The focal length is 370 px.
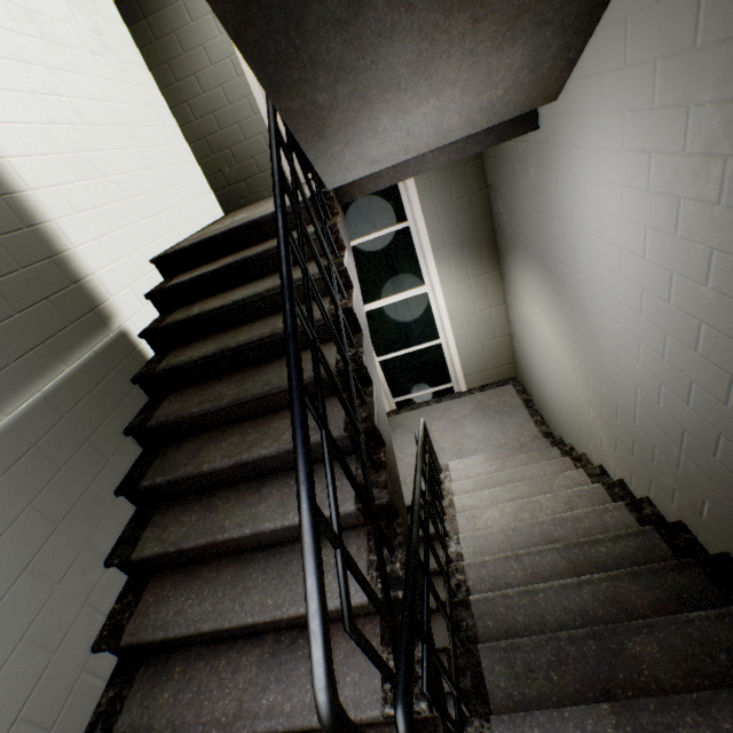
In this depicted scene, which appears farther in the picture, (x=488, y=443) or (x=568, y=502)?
(x=488, y=443)

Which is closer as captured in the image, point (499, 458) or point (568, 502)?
point (568, 502)

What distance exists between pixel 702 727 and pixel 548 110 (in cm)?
309

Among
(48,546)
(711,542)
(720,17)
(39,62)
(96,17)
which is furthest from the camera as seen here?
(96,17)

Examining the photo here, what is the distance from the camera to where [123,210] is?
2707 mm

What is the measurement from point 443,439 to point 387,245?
271 centimetres

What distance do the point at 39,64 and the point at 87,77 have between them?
1.52ft

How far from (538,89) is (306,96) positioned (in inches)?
54.1

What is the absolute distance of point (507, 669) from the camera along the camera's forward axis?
1671mm

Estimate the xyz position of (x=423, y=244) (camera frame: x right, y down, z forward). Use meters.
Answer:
(0.70, -1.51, 4.54)

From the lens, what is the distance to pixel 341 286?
2.17 metres

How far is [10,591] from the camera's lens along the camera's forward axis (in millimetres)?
1461

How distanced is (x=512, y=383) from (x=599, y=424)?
2.51 metres

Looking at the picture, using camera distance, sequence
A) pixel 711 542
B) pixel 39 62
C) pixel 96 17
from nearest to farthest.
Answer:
pixel 711 542
pixel 39 62
pixel 96 17

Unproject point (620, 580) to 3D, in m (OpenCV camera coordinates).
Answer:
(1.35, 1.13, 1.95)

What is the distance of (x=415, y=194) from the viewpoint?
13.9ft

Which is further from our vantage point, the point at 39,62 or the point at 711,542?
the point at 39,62

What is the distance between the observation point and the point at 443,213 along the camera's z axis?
14.3 ft

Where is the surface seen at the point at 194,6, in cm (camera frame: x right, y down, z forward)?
(-159, -333, 338)

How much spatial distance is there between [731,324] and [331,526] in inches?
67.6

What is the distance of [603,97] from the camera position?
5.94ft

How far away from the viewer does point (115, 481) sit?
2027mm

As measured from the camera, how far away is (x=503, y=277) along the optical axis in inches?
185
